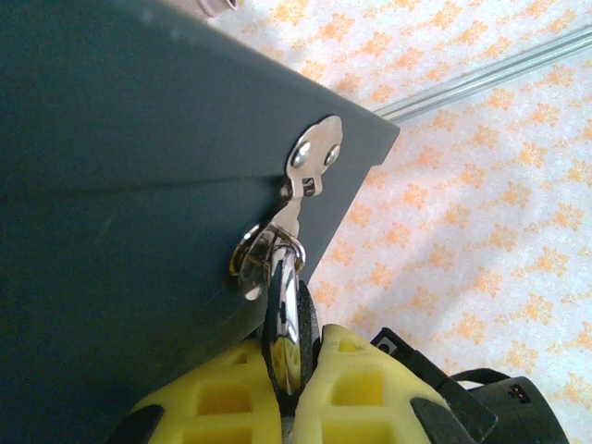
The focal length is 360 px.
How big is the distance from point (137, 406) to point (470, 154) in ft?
2.76

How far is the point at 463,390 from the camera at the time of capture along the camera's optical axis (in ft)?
0.51

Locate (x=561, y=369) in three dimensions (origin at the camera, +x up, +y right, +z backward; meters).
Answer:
(-0.256, 0.470, -0.628)

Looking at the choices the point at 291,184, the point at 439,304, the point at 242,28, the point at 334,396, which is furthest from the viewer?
the point at 439,304

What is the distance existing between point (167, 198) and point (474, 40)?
0.82 metres

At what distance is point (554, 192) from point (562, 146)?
0.10 metres

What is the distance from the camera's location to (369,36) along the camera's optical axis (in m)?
0.62

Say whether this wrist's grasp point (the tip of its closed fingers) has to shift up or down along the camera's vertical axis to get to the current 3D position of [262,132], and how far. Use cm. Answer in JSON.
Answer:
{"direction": "up", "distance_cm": 5.3}

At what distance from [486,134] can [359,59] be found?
33.2 cm

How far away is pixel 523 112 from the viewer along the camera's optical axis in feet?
2.52

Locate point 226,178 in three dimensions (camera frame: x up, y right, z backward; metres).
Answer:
(0.009, -0.013, -0.070)

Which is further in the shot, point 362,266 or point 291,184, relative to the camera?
point 362,266

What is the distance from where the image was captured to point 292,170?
0.09m

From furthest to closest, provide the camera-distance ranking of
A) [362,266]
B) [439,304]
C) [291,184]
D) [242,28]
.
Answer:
1. [362,266]
2. [439,304]
3. [242,28]
4. [291,184]

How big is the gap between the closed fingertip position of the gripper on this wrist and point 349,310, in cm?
68.2

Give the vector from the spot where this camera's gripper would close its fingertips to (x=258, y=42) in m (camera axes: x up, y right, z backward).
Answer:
(0.322, -0.054, -0.482)

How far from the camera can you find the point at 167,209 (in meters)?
0.06

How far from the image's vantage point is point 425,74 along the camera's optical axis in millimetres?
755

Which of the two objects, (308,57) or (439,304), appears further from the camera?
(439,304)

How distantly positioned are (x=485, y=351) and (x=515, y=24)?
0.62 m

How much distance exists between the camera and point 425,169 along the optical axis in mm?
790

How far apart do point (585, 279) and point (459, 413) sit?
2.268 feet

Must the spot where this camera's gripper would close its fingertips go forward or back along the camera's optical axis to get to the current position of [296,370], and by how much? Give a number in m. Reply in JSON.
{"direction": "back", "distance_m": 0.020}

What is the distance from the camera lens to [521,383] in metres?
0.22

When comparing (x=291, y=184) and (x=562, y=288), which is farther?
(x=562, y=288)

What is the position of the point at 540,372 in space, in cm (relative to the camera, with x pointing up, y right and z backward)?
(-26.3, 43.9, -63.5)

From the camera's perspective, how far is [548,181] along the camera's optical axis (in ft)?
2.36
